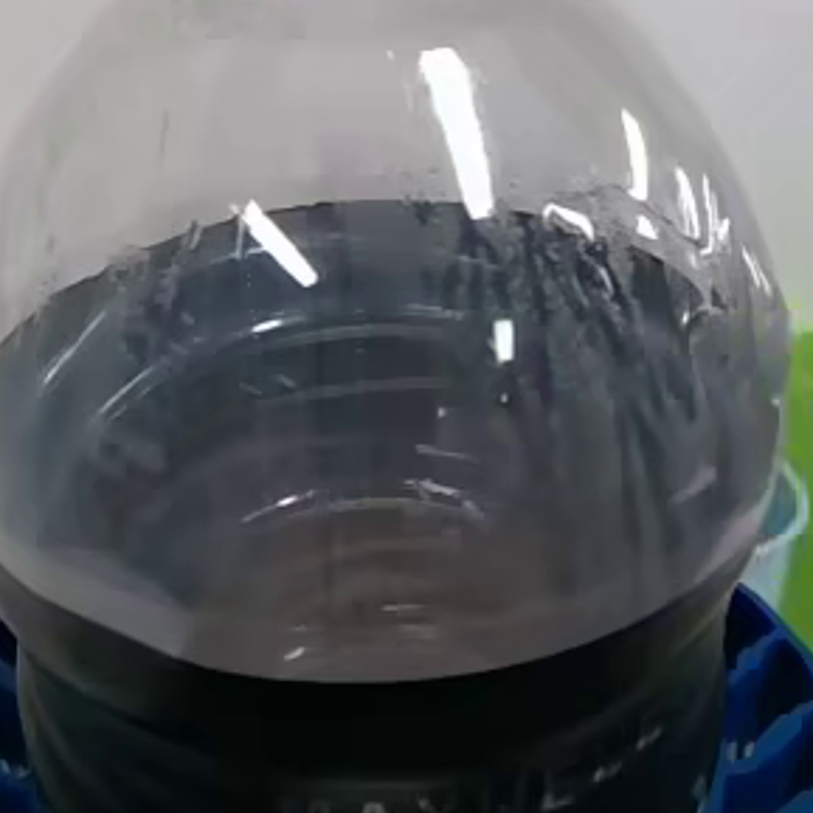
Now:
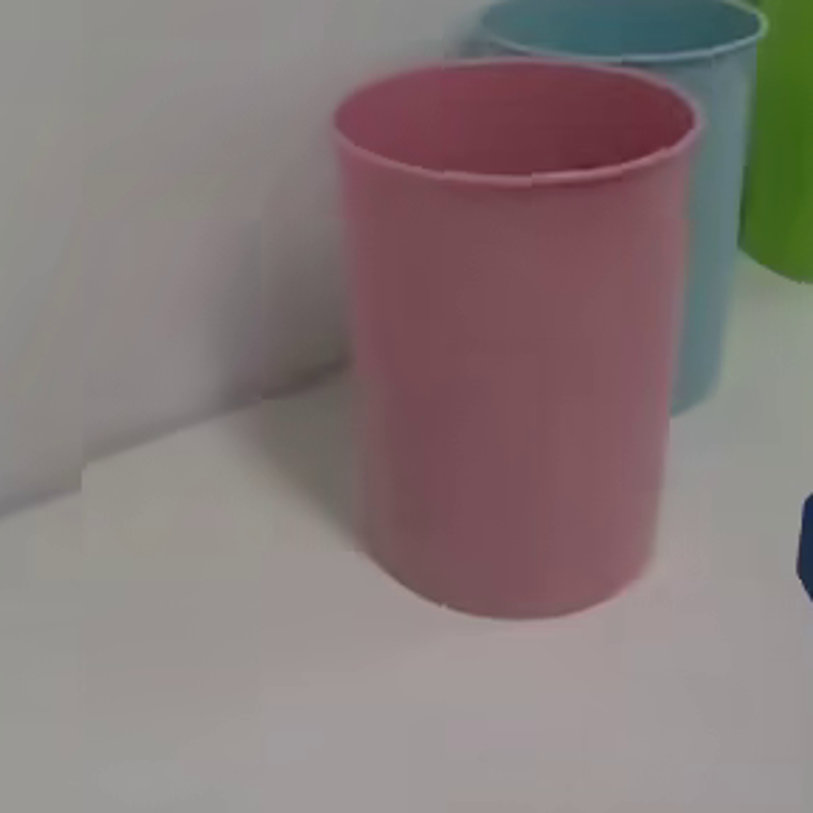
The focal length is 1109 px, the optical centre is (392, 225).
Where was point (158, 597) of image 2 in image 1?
out of view
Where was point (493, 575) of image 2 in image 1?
out of view
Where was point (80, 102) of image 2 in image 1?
out of view
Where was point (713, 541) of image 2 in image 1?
out of view
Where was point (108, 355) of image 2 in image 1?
out of view
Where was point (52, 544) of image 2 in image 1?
out of view
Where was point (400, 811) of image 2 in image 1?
out of view
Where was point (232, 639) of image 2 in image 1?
out of view
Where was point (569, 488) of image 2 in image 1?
out of view
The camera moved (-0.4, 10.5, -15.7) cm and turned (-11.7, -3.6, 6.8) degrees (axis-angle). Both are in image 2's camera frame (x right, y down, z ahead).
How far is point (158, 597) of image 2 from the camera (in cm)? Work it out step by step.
Match in image 1: out of view, so can't triangulate
Estimated depth ~ 54.3 cm
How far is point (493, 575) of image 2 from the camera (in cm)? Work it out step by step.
Match in image 1: out of view, so can't triangulate
Estimated depth ~ 50.4 cm
